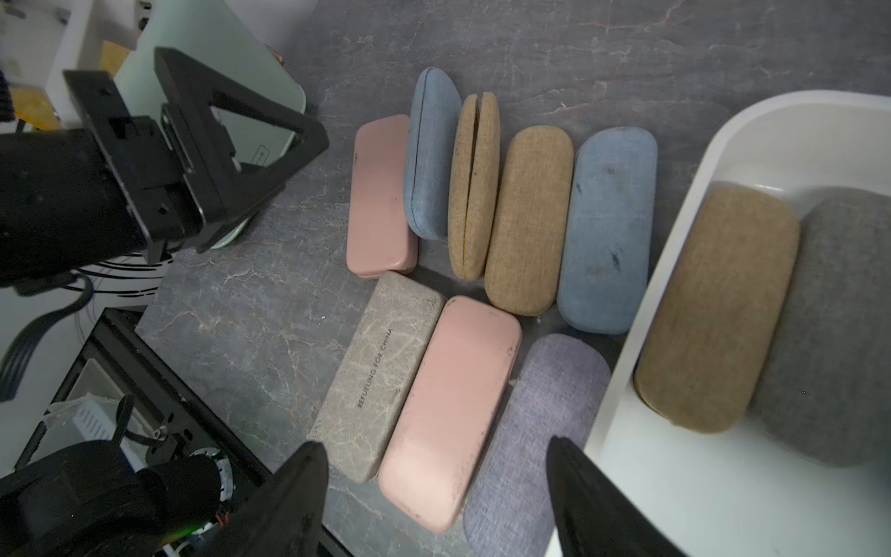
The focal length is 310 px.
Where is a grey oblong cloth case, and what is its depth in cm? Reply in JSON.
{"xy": [363, 403], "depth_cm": 26.4}
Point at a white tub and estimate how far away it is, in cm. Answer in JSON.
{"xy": [734, 497], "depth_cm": 20.3}
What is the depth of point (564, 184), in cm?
26.3
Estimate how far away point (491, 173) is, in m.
0.26
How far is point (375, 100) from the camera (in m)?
0.39
